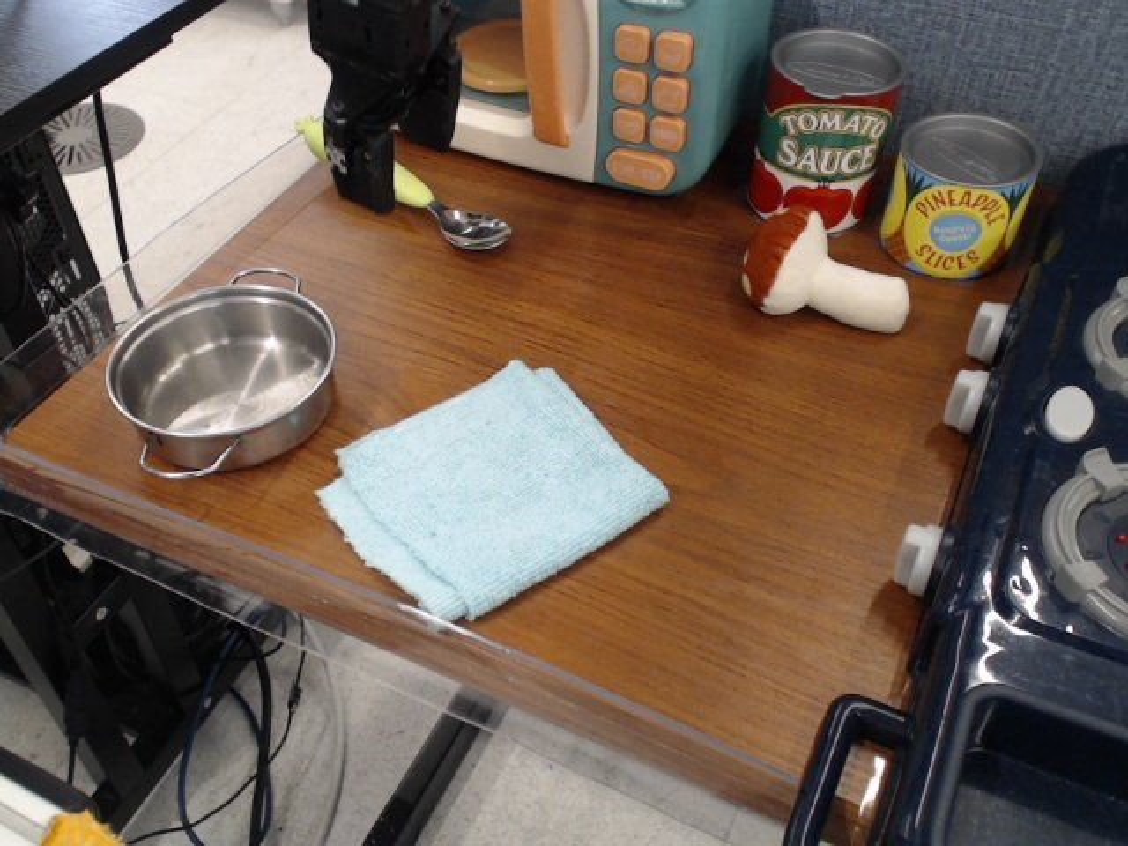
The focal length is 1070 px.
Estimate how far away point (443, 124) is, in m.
0.52
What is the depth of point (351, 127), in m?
0.46
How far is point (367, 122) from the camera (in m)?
0.46
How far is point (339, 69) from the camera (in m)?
0.46
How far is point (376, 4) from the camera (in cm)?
43.7
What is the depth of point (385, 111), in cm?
47.6
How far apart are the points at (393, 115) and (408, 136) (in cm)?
5.5
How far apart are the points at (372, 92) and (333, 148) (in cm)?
2.9
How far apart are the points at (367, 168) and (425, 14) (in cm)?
6.9
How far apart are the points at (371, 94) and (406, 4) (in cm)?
4.1
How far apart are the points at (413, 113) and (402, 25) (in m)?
0.09
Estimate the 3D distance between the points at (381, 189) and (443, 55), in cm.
7.3
